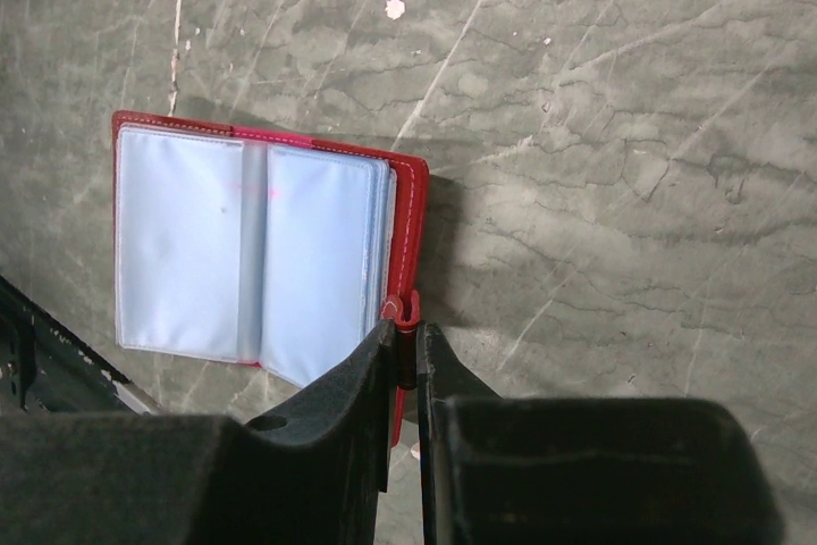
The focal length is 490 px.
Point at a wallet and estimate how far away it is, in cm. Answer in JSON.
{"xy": [269, 218], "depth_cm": 18.1}
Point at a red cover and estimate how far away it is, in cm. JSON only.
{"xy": [399, 309], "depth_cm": 16.4}
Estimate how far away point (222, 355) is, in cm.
20.1
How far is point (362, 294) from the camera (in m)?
0.168
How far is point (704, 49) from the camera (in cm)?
12.3
